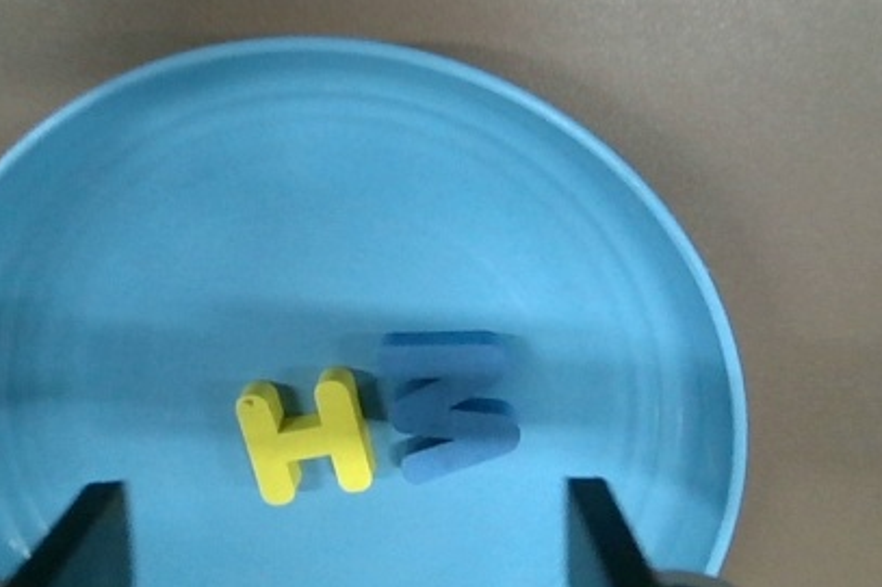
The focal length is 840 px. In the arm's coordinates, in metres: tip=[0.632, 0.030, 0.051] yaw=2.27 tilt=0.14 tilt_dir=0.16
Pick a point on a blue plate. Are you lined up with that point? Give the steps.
Blue plate: pixel (248, 211)
Where the gripper would land: (372, 384)
Offset right in the picture: about -0.029 m
Offset up in the picture: about 0.045 m
Picture right, in the arm's axes = (cos(yaw), sin(yaw)) = (cos(2.27), sin(2.27)) = (-0.644, 0.765)
Picture up, in the arm's axes = (-sin(yaw), cos(yaw)) = (-0.765, -0.644)
Move = offset right * picture right + offset up * picture up = -0.029 * (-0.644, 0.765) + 0.045 * (-0.765, -0.644) = (-0.016, -0.051) m
New position = tip + move = (0.632, 0.030) + (-0.016, -0.051) = (0.616, -0.021) m
Length of the move = sqrt((-0.016)^2 + (-0.051)^2) = 0.053 m
Lined up (within 0.02 m)? 0.053 >= 0.02, so no
